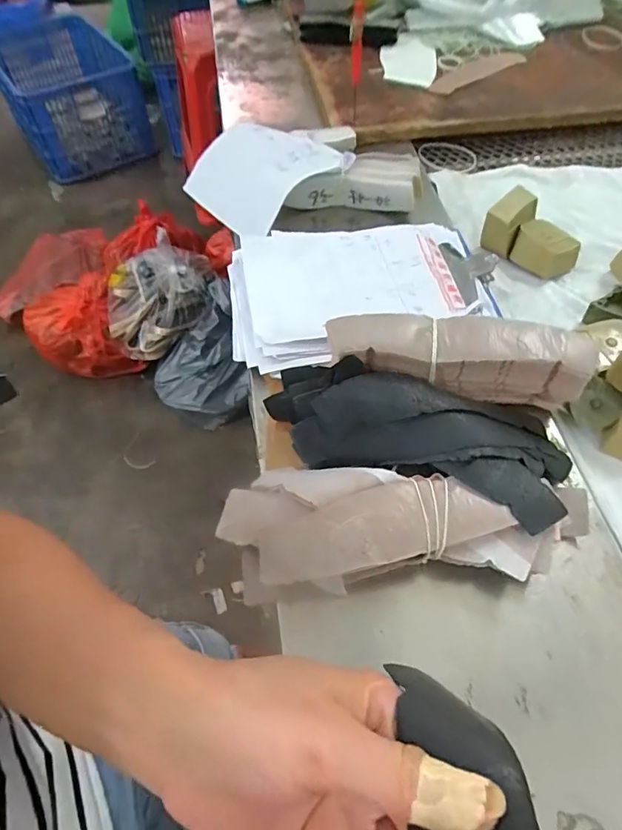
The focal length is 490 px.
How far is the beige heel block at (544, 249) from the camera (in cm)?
50.6
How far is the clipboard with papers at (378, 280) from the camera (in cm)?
46.5
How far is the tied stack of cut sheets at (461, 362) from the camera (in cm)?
36.8
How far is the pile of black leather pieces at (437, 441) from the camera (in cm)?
35.2
